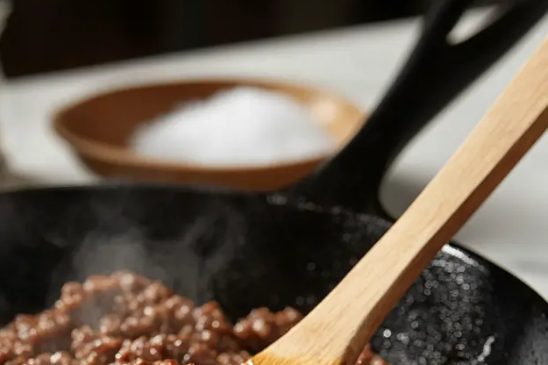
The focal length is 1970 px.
Looking through the camera, the spot at pixel (96, 233) is about seventy-two centimetres away.
Of the two, the spot at pixel (484, 137) and the salt pile in bowl at (235, 132), the farther is the salt pile in bowl at (235, 132).
Seen from the camera, the wooden bowl at (152, 100) lies at a depth of eighty-nine centimetres.
The range from the camera to the spot at pixel (34, 201) is seventy-one centimetres.
The segment joining the salt pile in bowl at (235, 132) and the wooden bowl at (152, 100) has a length of six centimetres.
The depth of the spot at pixel (355, 240) is sixty-eight centimetres.
The estimated distance from the spot at pixel (484, 137) to the spot at pixel (355, 240) is seven centimetres.
